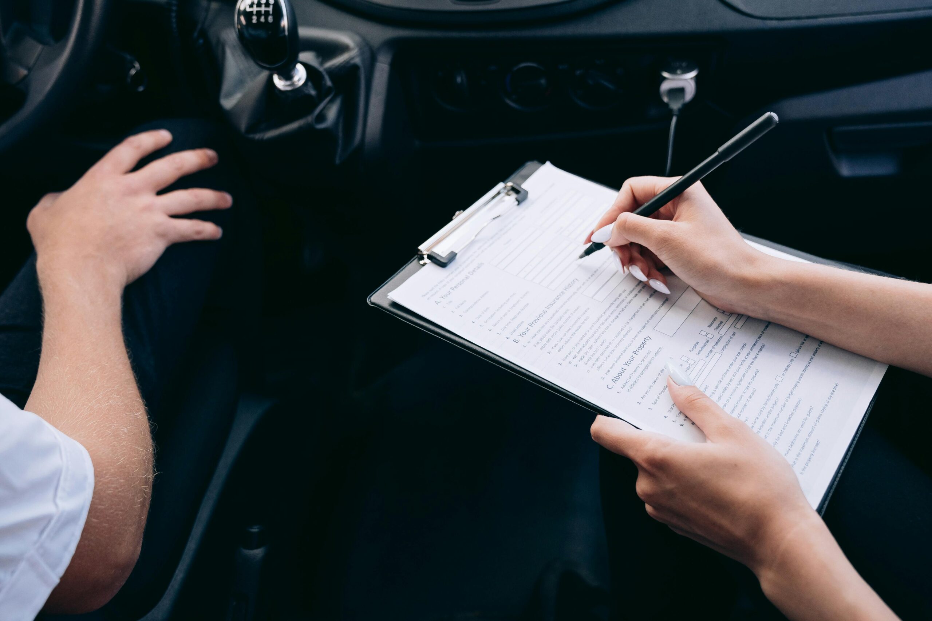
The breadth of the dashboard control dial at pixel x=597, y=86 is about 4.6 cm.
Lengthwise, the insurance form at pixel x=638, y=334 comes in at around 27.2 cm.
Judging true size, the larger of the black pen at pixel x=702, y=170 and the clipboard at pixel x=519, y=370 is the clipboard.
